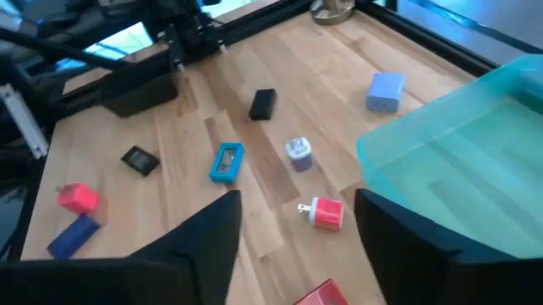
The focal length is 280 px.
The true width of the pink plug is 1.4 inches.
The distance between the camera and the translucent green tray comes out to 13.3 inches.
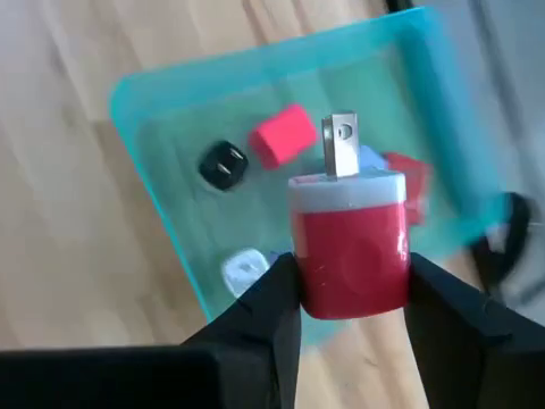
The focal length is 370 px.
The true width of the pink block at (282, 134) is 1.2 inches.
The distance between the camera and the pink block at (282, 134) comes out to 10.2 inches.
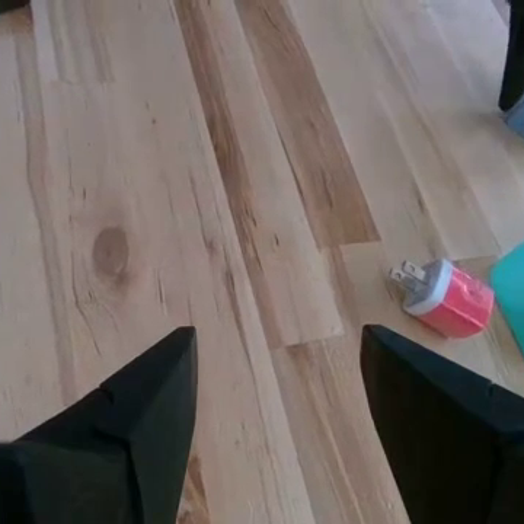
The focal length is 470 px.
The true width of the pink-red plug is 1.4 inches.
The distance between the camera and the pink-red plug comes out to 9.4 inches.
